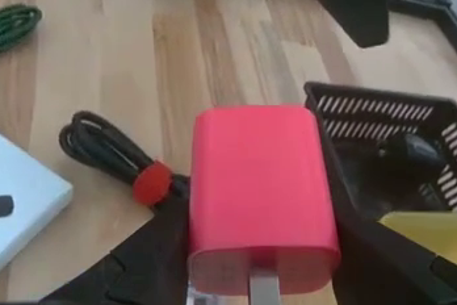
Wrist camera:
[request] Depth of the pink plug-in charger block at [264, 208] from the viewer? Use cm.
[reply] 9.0 cm
